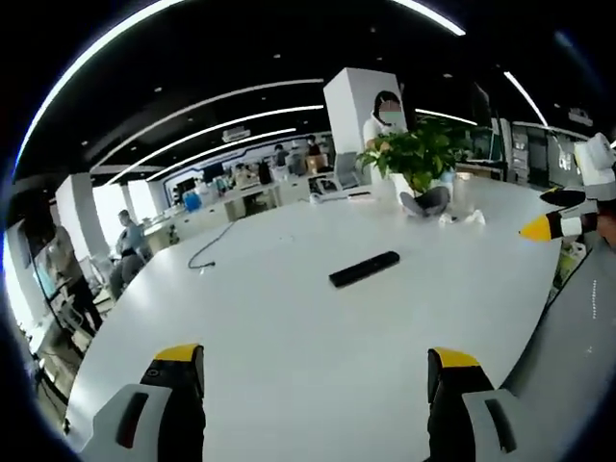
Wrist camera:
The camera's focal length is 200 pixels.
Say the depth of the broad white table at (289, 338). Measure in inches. The camera is 10.8 in from the broad white table at (289, 338).
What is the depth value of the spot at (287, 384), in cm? Its depth is about 20.2 cm.
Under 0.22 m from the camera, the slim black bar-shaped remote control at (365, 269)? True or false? False
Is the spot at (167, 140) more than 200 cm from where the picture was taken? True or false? True
